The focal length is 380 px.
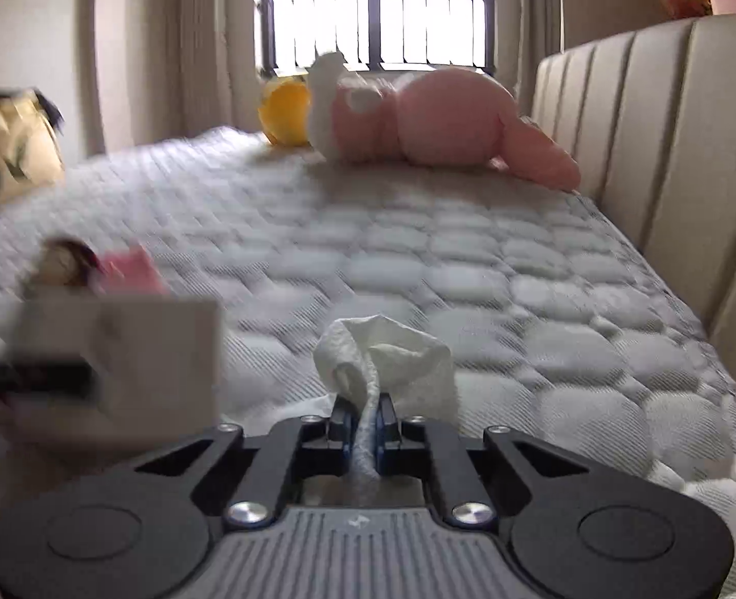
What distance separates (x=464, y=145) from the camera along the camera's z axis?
2.046ft

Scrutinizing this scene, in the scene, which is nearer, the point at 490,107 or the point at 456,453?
the point at 456,453

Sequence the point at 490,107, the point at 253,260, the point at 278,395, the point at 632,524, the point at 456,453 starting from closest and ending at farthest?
the point at 632,524 → the point at 456,453 → the point at 278,395 → the point at 253,260 → the point at 490,107

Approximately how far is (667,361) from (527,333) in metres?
0.11

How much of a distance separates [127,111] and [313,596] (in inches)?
90.89

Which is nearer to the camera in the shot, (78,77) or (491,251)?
(491,251)

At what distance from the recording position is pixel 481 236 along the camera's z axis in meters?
0.39

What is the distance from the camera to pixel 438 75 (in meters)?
0.58

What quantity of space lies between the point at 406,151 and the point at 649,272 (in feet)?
1.57

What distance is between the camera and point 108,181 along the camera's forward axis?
83.9cm

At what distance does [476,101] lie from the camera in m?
0.57

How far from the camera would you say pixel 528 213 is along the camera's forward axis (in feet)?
1.49

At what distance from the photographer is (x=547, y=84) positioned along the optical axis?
90.7 cm

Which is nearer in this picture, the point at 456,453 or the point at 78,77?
the point at 456,453

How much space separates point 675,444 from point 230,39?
2.60 m

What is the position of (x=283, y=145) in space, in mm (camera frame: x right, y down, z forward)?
(-232, -426, 976)

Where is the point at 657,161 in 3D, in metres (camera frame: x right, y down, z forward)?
(0.378, -0.183, 0.367)

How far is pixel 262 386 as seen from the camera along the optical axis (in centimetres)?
20.7

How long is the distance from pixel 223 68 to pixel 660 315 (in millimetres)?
2450

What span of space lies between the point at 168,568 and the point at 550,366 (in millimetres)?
229

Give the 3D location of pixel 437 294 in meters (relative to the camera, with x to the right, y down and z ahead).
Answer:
(0.053, -0.004, 0.291)

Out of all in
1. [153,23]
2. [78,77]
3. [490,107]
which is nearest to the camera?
[490,107]

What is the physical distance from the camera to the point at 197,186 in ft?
2.11
